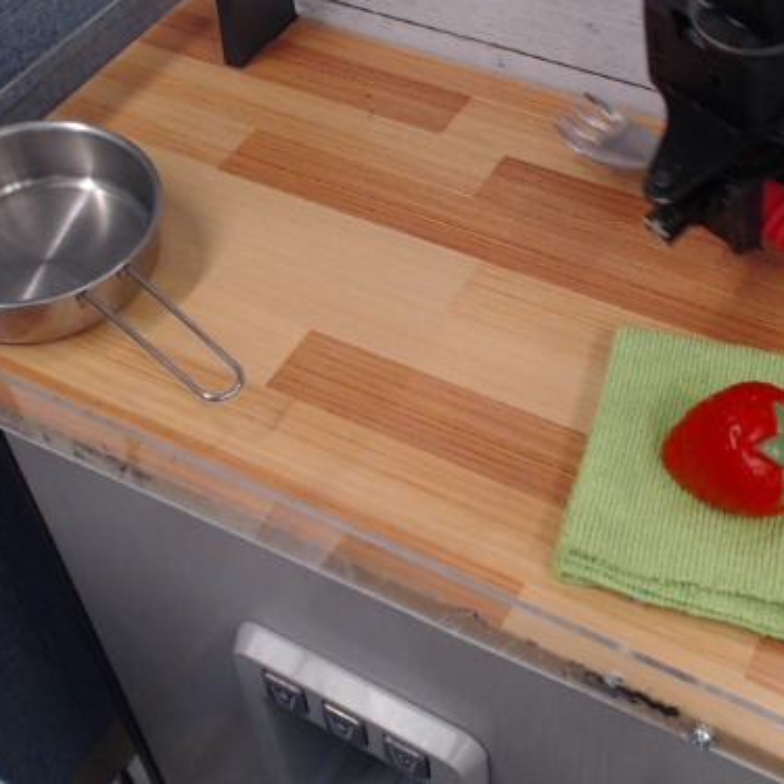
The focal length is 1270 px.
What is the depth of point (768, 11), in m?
0.364
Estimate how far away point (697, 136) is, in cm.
41.3
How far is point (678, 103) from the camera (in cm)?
42.1
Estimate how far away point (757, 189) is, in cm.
42.9
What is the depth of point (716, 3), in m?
0.378
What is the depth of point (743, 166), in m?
0.426
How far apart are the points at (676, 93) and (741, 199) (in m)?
0.042
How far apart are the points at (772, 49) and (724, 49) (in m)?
0.014
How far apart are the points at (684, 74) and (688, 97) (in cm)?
1.0
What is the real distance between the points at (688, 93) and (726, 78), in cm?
2.5
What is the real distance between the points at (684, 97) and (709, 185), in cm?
3.0
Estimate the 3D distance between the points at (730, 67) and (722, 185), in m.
0.044
